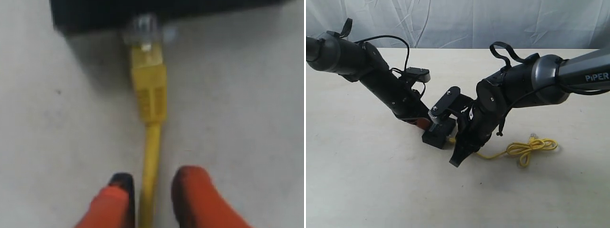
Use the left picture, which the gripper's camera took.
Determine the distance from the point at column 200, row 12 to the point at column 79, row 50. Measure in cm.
4.6 centimetres

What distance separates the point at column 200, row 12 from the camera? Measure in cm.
12.5 centimetres

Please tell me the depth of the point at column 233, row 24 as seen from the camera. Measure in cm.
14.6 centimetres

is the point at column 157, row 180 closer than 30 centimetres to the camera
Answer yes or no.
Yes

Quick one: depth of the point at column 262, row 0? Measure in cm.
12.6 centimetres

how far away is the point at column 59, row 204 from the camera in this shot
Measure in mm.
145 millimetres

